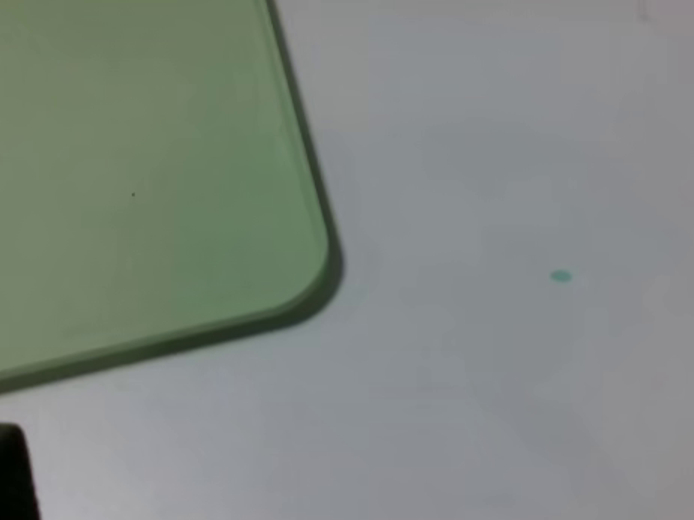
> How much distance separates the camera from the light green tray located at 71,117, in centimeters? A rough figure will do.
Approximately 47 cm
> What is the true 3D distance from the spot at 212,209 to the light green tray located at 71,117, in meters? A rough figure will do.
Approximately 0.10 m
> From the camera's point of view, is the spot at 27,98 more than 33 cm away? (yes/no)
Yes
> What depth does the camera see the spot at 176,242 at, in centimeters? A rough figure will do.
Approximately 43 cm
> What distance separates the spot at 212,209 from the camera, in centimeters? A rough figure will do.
Approximately 44 cm
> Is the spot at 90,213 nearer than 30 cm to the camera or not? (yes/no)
No
